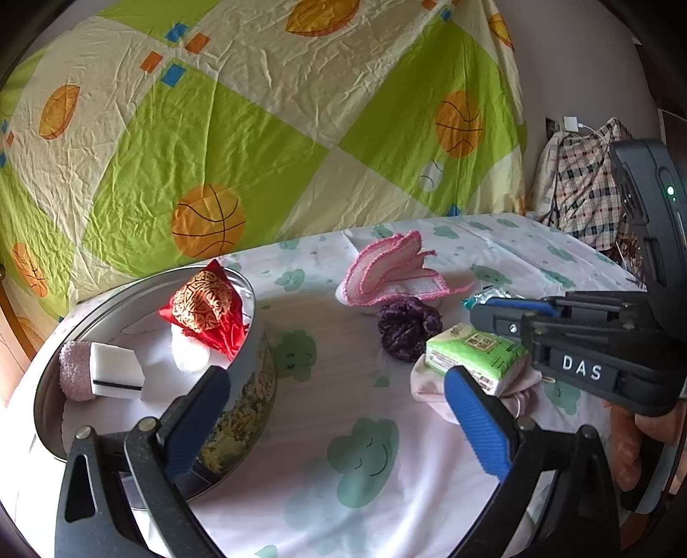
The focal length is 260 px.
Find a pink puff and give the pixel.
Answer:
[74, 378]

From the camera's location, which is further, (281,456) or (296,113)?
(296,113)

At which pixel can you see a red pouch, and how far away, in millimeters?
[204,303], 218 millimeters

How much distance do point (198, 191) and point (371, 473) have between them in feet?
1.511

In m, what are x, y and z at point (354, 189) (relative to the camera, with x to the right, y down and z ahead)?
(0.036, -0.201, 0.479)

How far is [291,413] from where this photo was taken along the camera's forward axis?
17.9 cm

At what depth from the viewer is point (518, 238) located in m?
0.408

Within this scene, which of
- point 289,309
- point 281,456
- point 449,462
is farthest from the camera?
point 289,309

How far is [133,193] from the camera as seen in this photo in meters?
0.342

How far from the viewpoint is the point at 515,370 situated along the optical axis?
0.145 metres

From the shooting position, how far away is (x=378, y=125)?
1.350 ft

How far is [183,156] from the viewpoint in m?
0.343

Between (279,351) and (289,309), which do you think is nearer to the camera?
(279,351)

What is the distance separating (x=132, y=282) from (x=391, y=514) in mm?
589

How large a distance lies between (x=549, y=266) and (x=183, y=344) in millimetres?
491

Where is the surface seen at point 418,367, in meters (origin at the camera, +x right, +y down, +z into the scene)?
(0.063, 0.056, 0.186)

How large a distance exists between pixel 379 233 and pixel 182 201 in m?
0.366

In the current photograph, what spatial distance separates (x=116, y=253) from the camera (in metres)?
0.385

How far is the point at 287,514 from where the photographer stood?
11.1 centimetres

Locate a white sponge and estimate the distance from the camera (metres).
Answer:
(116,371), 0.169 metres
